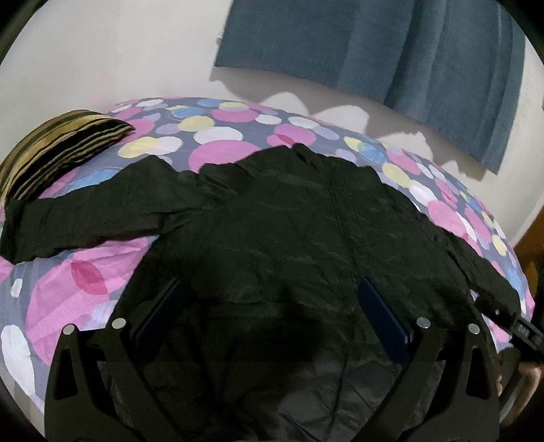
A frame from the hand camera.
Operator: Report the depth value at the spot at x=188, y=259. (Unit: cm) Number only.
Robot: 20.6
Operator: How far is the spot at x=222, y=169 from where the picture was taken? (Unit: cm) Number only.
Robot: 34.9
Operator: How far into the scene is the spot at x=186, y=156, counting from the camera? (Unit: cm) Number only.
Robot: 39.9
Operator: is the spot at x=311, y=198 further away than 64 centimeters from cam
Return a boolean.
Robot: False
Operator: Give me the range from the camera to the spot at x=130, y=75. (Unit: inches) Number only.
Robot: 26.1
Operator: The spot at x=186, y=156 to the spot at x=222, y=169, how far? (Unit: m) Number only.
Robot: 0.115
